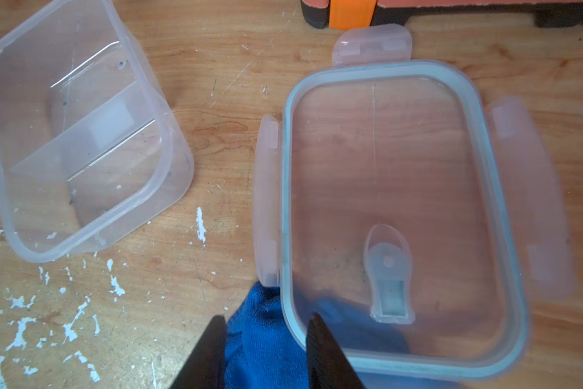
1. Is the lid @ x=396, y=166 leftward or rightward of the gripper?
Right
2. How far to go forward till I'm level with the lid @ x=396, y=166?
116 millimeters
